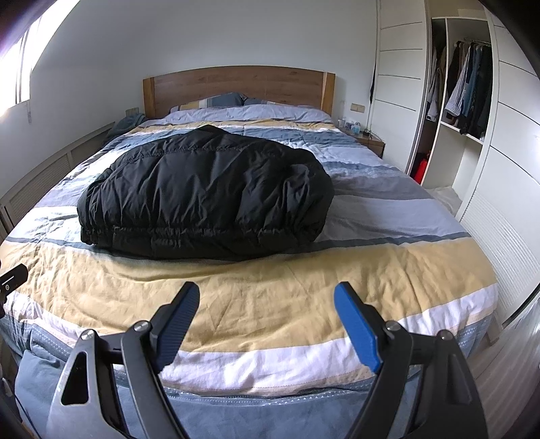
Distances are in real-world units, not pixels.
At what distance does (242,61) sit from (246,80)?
20.3 cm

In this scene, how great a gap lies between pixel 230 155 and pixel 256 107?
1.39 metres

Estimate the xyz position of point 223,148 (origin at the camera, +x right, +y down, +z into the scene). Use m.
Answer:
(-0.086, -0.155, 0.379)

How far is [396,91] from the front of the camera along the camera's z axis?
4.331 ft

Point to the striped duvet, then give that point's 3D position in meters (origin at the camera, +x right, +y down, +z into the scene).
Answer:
(303,287), at (0.060, 0.098, 0.325)

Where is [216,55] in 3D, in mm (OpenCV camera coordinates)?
(-469, -1583, 1381)

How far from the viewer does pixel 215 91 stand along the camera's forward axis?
157.5cm

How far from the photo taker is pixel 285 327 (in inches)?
10.65

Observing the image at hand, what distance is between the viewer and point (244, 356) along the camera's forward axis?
230 millimetres

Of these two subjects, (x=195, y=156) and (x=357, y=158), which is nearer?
(x=195, y=156)

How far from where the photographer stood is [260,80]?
5.129 feet

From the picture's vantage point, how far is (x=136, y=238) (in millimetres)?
310

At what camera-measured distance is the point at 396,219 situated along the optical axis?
1.575 ft

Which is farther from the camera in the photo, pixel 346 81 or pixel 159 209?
pixel 346 81

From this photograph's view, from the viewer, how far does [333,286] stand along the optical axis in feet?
1.07

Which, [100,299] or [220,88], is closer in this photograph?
[100,299]

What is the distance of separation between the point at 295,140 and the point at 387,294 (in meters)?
0.90

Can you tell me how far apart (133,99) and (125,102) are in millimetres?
109
